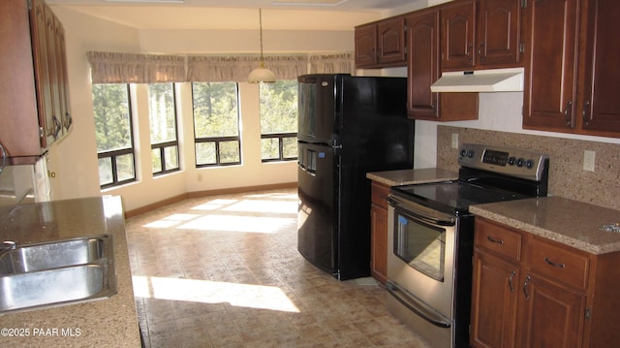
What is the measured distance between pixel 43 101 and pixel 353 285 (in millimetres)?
2799

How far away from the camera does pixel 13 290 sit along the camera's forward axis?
6.46 ft

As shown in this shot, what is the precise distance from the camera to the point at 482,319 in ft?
9.07

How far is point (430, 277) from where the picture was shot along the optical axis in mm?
3002

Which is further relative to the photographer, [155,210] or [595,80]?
[155,210]

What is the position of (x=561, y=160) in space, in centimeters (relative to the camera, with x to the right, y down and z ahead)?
(149, -8, 290)

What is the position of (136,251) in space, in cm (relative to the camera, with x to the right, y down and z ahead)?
(-178, 80, 501)

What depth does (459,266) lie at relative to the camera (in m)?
2.80

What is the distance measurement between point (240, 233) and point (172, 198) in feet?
6.79

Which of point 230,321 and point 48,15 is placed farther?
point 230,321

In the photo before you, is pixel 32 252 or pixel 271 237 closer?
pixel 32 252

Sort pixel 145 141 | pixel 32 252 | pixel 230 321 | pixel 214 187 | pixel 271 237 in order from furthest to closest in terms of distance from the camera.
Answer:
pixel 214 187 > pixel 145 141 > pixel 271 237 > pixel 230 321 > pixel 32 252

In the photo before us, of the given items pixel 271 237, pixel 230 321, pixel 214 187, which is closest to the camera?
pixel 230 321

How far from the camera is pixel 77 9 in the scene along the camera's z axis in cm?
516

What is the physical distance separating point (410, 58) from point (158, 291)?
108 inches

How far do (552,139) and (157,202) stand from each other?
5419 mm

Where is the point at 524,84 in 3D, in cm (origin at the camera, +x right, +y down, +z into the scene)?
(120, -50, 273)

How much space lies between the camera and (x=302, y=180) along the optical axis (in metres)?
4.54

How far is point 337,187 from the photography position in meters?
4.02

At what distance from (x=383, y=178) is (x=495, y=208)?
3.70 feet

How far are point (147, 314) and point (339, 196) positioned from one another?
5.65 ft

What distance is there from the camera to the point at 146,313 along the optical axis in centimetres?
357

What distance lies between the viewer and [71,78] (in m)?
5.26
